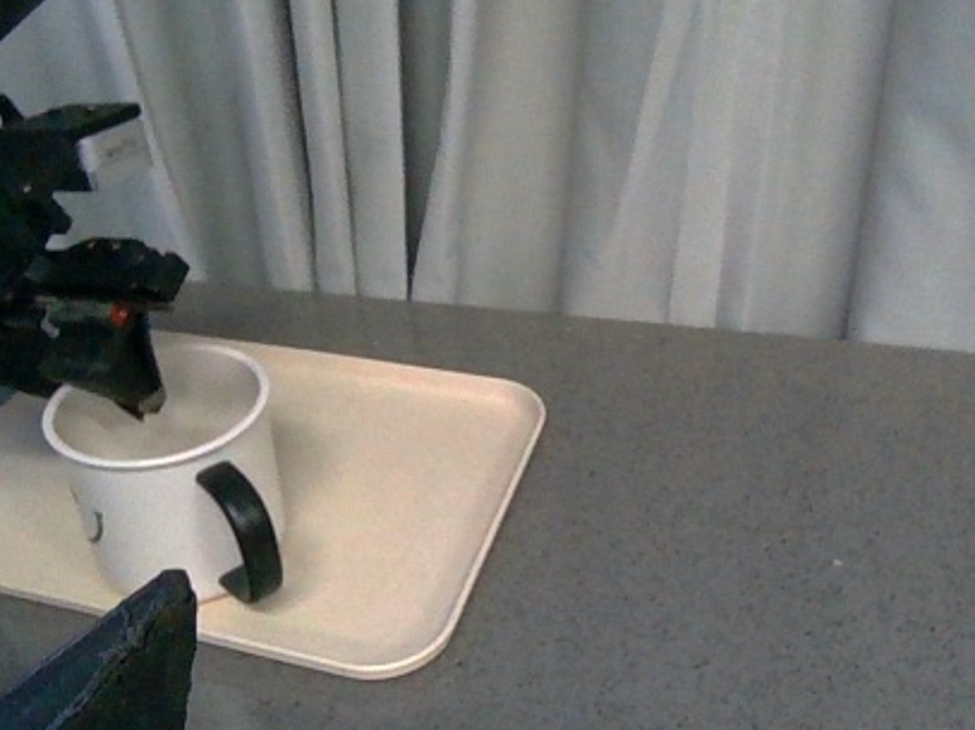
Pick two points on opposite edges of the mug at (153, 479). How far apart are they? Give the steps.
Actual size: about 8.4 cm
Edge pixels: (72, 488), (277, 466)
Size in the image = sqrt((277 - 72)^2 + (488 - 466)^2) = 206 px
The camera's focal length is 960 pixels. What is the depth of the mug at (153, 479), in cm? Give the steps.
Distance = focal length * actual size / size in the image = 960 * 8.4 / 206 = 39.1 cm
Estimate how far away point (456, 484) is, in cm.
50.2
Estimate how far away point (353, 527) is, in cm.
47.3
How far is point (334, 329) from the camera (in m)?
0.646
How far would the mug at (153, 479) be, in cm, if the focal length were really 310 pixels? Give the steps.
Distance = focal length * actual size / size in the image = 310 * 8.4 / 206 = 12.6 cm
